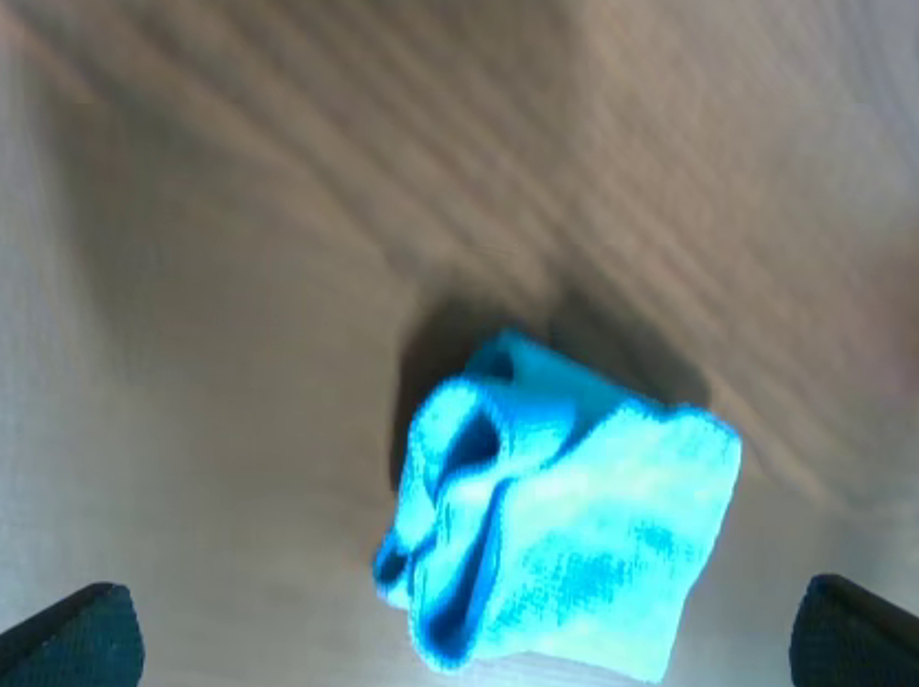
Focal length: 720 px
Is the blue cloth @ column 567, row 481 further left than the gripper is?
A) No
B) Yes
Answer:
A
In the direction the gripper is pointing, how far off is the blue cloth @ column 567, row 481?
A) 5.7 cm
B) 2.6 cm
C) 12.5 cm
Answer:
C
